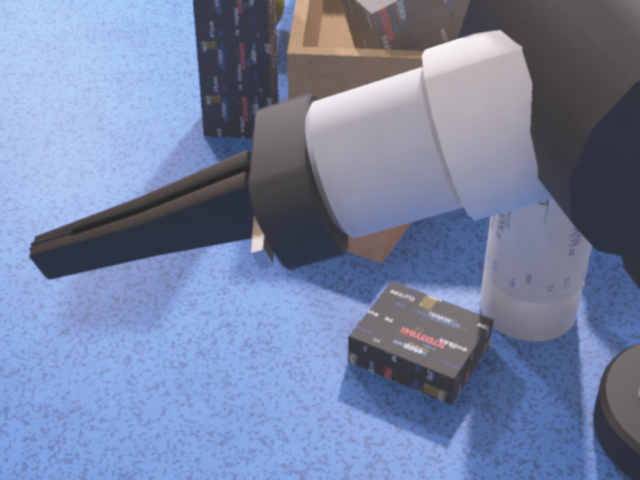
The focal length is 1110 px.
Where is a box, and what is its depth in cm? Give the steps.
Pixel: (420, 342)
Opposite edges: (364, 317), (477, 364)
Size in the image = √((477 − 364)² + (364 − 317)²) = 122 px
Actual size ≈ 8.9 cm
Depth = focal length × actual size ÷ size in the image = 1110 × 8.9 ÷ 122 = 81.0 cm
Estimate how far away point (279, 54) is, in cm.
116.4
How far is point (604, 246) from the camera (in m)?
0.42
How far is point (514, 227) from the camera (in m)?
0.79
